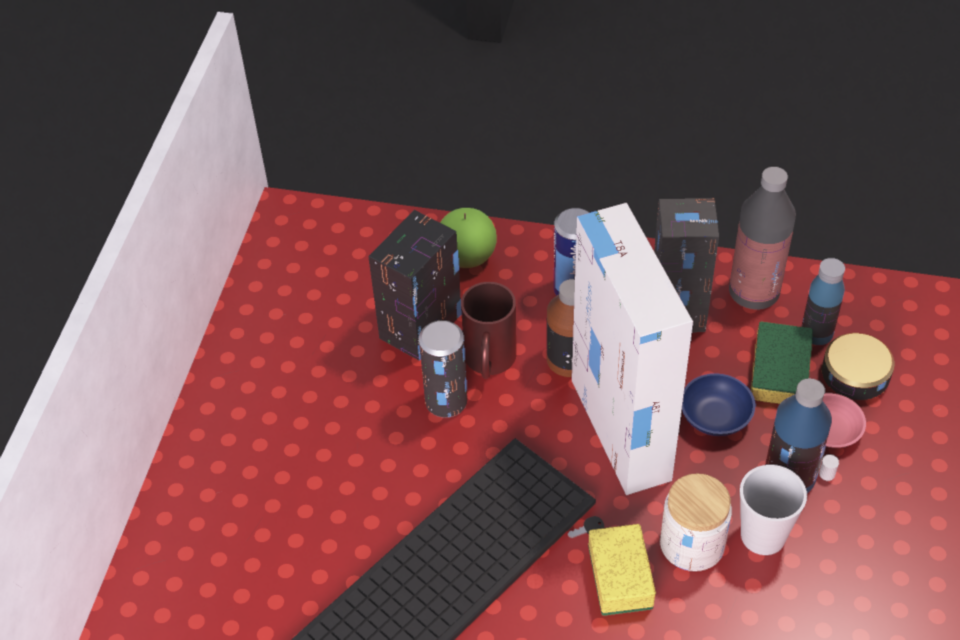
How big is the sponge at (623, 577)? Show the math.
True size ≈ 9.6 cm
Edges: (613, 527), (630, 611)
Apparent size = √((630 − 613)² + (611 − 527)²) = 86 px
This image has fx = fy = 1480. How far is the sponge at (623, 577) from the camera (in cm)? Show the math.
Depth = focal length × true size ÷ apparent size = 1480 × 9.6 ÷ 86 = 165.2 cm
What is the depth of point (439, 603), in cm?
165.7
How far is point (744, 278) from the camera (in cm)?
189.4
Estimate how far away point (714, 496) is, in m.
1.636
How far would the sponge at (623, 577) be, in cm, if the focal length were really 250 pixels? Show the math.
Depth = focal length × true size ÷ apparent size = 250 × 9.6 ÷ 86 = 27.9 cm
